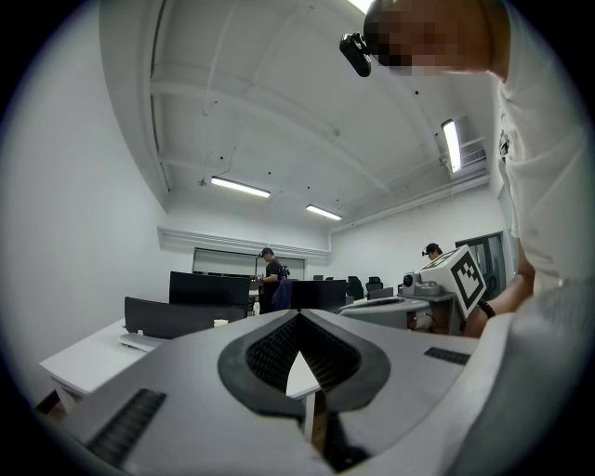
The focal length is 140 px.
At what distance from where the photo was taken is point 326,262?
5.14 m

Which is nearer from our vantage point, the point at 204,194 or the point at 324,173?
the point at 324,173

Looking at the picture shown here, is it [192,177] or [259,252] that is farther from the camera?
[259,252]

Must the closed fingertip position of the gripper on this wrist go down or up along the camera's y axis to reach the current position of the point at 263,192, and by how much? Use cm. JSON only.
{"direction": "up", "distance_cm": 99.5}

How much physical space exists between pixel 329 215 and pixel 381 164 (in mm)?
1798

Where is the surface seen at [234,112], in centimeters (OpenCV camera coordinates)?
(-98.6, -194.9, 164.2)

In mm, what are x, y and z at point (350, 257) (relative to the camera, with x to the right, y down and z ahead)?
(1678, 625, 4347)

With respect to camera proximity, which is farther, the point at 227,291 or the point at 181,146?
the point at 181,146

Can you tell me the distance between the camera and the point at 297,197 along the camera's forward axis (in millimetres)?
3880

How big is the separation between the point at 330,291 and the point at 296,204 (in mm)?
3451

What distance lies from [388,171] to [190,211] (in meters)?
5.08

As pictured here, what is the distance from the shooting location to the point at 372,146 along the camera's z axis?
85.78 inches

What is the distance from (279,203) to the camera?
163.54 inches

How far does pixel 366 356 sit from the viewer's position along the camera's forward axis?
0.04m

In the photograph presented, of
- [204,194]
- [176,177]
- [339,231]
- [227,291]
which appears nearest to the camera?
[227,291]

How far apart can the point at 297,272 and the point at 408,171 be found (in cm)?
439.8

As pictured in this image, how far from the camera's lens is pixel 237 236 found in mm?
3711

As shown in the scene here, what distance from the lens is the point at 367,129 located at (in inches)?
73.36

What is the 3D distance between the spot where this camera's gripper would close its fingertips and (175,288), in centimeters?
117.8

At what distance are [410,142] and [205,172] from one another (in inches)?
169.15

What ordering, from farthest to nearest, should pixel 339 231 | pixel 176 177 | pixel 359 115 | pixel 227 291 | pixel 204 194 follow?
pixel 339 231 → pixel 204 194 → pixel 176 177 → pixel 359 115 → pixel 227 291

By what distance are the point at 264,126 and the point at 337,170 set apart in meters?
1.78

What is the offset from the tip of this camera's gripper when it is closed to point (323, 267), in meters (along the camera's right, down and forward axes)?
(0.935, 1.064, 5.065)

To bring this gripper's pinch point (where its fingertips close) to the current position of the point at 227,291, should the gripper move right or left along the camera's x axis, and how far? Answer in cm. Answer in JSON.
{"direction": "left", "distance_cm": 57.9}

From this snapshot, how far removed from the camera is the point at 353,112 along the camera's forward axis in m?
1.61

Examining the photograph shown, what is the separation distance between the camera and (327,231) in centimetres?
529.3

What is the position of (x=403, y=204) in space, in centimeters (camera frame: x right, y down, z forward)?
(264.1, -82.0, 296.8)
